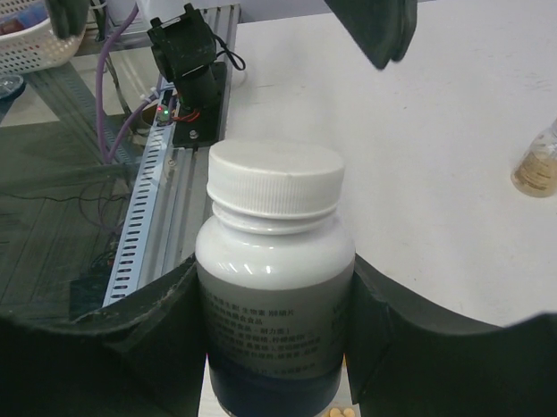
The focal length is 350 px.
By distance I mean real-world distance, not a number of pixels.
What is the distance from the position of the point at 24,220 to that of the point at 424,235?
83.6 centimetres

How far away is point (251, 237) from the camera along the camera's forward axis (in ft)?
0.306

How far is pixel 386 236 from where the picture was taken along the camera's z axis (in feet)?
1.326

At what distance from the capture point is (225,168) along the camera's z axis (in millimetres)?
89

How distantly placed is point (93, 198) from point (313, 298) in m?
0.793

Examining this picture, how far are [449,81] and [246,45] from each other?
1.211ft

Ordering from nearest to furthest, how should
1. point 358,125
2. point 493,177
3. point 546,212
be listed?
point 546,212 < point 493,177 < point 358,125

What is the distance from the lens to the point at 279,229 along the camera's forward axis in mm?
90

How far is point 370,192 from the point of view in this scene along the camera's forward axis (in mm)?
441

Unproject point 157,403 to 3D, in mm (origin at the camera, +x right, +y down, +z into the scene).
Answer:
(-27, 44, 78)

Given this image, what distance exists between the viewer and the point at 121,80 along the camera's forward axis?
75.7 centimetres

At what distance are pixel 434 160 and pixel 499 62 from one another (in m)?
0.246

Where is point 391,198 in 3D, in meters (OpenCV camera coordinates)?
(0.140, -0.012, 0.432)

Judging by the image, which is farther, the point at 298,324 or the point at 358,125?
the point at 358,125

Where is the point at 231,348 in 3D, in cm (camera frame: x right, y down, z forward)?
(-1.4, 4.1, 10.2)

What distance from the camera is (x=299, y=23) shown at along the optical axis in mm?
685

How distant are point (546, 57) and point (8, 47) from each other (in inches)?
36.16

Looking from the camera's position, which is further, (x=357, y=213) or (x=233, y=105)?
(x=233, y=105)

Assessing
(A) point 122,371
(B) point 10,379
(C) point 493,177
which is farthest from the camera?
(C) point 493,177

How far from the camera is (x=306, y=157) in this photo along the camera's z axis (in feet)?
0.322

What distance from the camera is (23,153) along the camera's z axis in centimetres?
84.8

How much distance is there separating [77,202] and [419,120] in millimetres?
727
